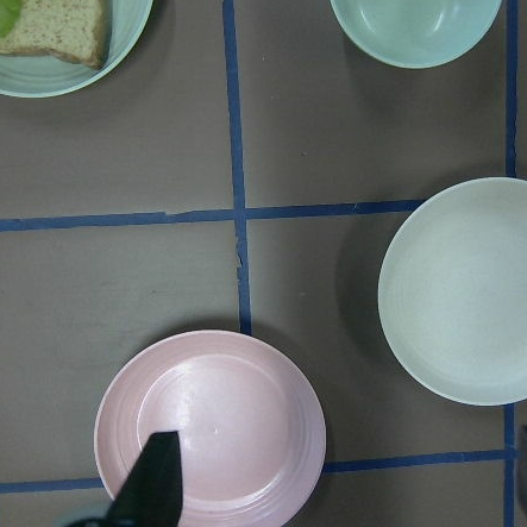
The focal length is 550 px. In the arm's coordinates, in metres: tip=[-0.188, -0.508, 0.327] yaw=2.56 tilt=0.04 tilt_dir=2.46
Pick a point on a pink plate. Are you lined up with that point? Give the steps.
Pink plate: pixel (243, 407)
Spot straight below the gripper: (300, 265)
Gap right in the image: about -0.054 m
Gap up in the image: about -0.133 m
Image right, in the arm's axes = (cos(yaw), sin(yaw)) = (cos(2.56), sin(2.56)) = (-0.836, 0.549)
Image up, in the arm's axes = (-sin(yaw), cos(yaw)) = (-0.549, -0.836)
Move = gap right * image right + gap up * image up = -0.054 * (-0.836, 0.549) + (-0.133) * (-0.549, -0.836) = (0.118, 0.082) m
Target = tip + move = (-0.188, -0.508) + (0.118, 0.082) = (-0.070, -0.426) m
Distance to move = sqrt(0.118^2 + 0.082^2) = 0.144 m
Lined up (within 0.02 m)? 0.144 >= 0.02, so no
